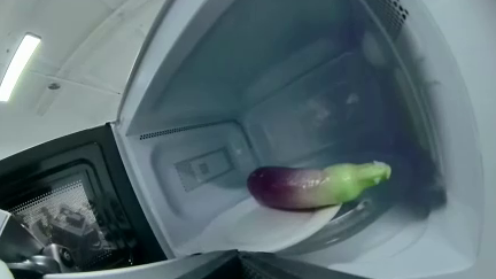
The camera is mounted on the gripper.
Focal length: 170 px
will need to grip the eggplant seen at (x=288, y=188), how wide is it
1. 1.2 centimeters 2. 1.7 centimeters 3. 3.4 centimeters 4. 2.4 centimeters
3
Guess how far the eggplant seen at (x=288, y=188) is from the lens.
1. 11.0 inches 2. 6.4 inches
2
